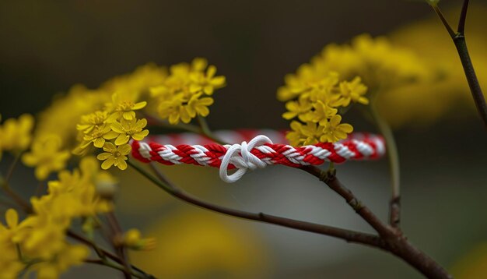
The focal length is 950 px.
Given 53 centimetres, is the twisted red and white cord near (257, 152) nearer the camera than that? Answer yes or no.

yes

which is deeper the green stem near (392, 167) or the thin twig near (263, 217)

the green stem

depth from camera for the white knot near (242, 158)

24.3 centimetres

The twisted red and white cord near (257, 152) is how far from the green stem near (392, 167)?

6.4 centimetres

